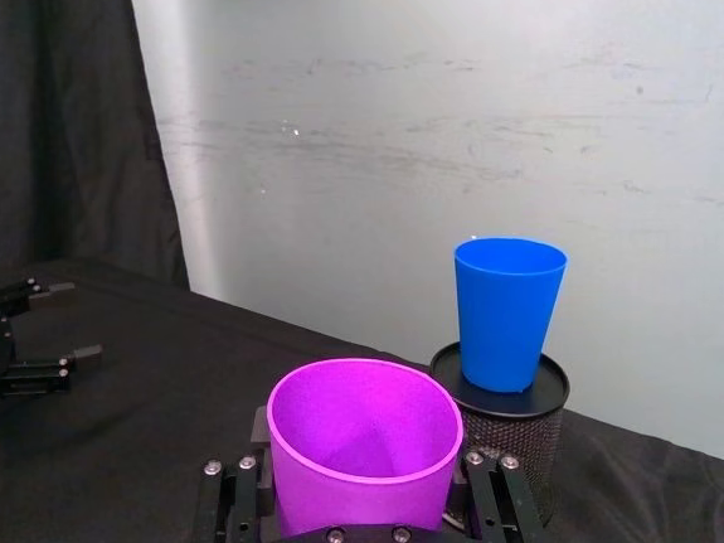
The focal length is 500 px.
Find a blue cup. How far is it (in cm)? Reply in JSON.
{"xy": [506, 276], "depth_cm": 26.2}
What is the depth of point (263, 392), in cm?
46.4
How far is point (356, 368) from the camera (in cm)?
15.4
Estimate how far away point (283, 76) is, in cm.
83.2
